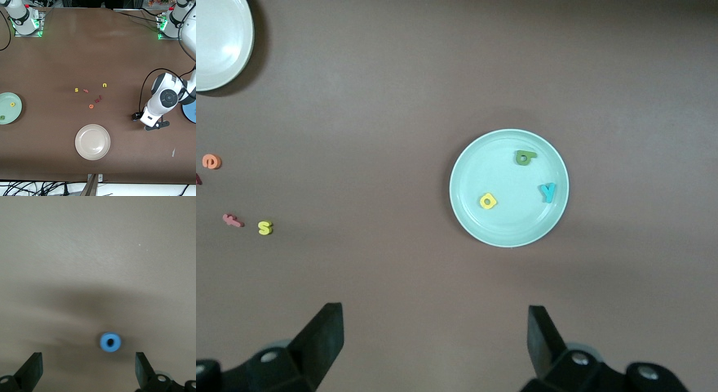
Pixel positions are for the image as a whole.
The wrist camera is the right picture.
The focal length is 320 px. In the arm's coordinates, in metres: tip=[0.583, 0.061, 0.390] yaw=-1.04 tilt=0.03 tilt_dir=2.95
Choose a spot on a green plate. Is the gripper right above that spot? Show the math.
Green plate: pixel (474, 155)
Spot straight below the gripper: (454, 202)
Offset right in the image ~ 0.034 m
Offset up in the image ~ 0.078 m
Image right, in the arm's axes = (cos(yaw), sin(yaw)) = (cos(-1.04), sin(-1.04)) = (0.506, -0.862)
Image up, in the arm's axes = (-sin(yaw), cos(yaw)) = (0.862, 0.506)
Move = offset right * image right + offset up * image up = 0.034 * (0.506, -0.862) + 0.078 * (0.862, 0.506) = (0.084, 0.010) m
Target = tip + move = (0.583, 0.061) + (0.084, 0.010) = (0.667, 0.071) m
Length of the move = sqrt(0.084**2 + 0.010**2) = 0.085 m
Lined up (within 0.02 m)? 0.085 >= 0.02, so no
